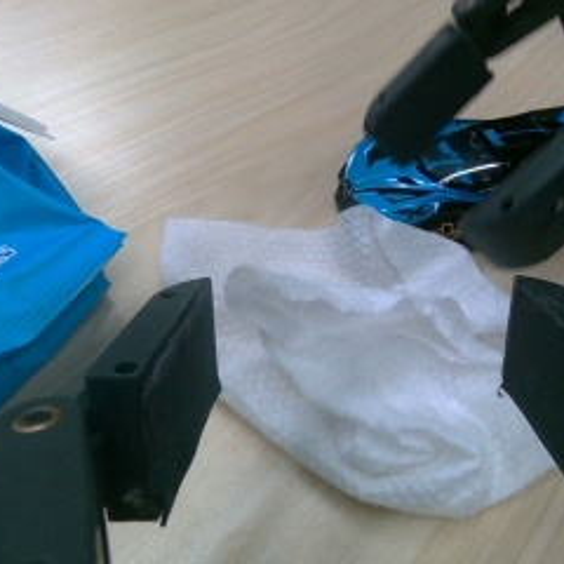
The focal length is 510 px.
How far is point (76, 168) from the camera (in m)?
0.233
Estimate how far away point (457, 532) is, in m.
0.145
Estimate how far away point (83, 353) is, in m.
0.172
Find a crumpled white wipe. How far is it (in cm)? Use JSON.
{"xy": [379, 377], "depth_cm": 16.0}
